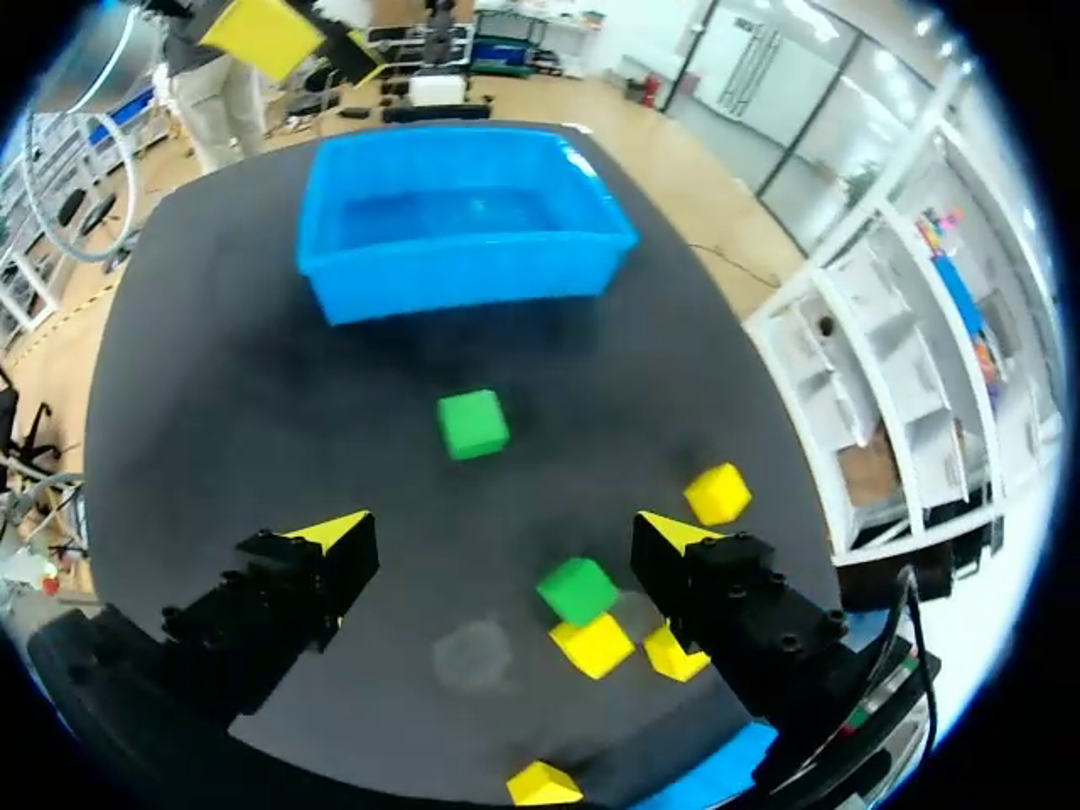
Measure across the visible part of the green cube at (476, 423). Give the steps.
Real span ≈ 3.5 cm
Endpoints: (442, 434), (503, 416)
Span in the image = √((503 - 442)² + (434 - 416)²) = 64 px
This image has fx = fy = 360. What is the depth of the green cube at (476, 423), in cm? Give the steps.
Distance = focal length · real span / span in the image = 360 · 3.5 / 64 = 19.7 cm
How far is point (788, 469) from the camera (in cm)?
25.1
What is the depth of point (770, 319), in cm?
116.0
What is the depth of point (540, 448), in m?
0.222
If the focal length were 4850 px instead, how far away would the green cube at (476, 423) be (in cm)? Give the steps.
Distance = focal length · real span / span in the image = 4850 · 3.5 / 64 = 265.2 cm
